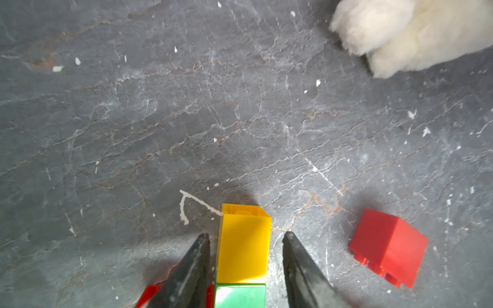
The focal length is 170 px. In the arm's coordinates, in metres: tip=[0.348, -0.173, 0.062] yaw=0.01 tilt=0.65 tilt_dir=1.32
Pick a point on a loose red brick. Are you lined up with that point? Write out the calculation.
Loose red brick: pixel (387, 246)
Where the gripper would land, going straight down: (240, 232)
Offset right in the picture ~ 0.111 m
Offset up in the picture ~ -0.014 m
Picture right, in the arm's axes = (cos(yaw), sin(yaw)) = (cos(0.01), sin(0.01)) = (1.000, 0.010)
Picture up, in the arm's axes = (-sin(yaw), cos(yaw)) = (-0.010, 1.000)
Move = offset right * picture right + offset up * picture up = 0.111 * (1.000, 0.010) + (-0.014) * (-0.010, 1.000) = (0.111, -0.013) m
Target = tip + move = (0.348, -0.173) + (0.111, -0.013) = (0.459, -0.186) m
Distance to move = sqrt(0.111**2 + (-0.013)**2) = 0.112 m
Lined up (within 0.02 m)? 0.112 >= 0.02, so no
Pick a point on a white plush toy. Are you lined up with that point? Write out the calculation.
White plush toy: pixel (410, 35)
Where the gripper would land, going straight down: (240, 232)
Offset right in the picture ~ 0.147 m
Offset up in the picture ~ 0.147 m
Picture right, in the arm's axes = (cos(yaw), sin(yaw)) = (cos(0.01), sin(0.01)) = (1.000, 0.010)
Picture up, in the arm's axes = (-sin(yaw), cos(yaw)) = (-0.010, 1.000)
Move = offset right * picture right + offset up * picture up = 0.147 * (1.000, 0.010) + 0.147 * (-0.010, 1.000) = (0.146, 0.148) m
Target = tip + move = (0.348, -0.173) + (0.146, 0.148) = (0.494, -0.025) m
Distance to move = sqrt(0.146**2 + 0.148**2) = 0.208 m
Lined up (within 0.02 m)? 0.208 >= 0.02, so no
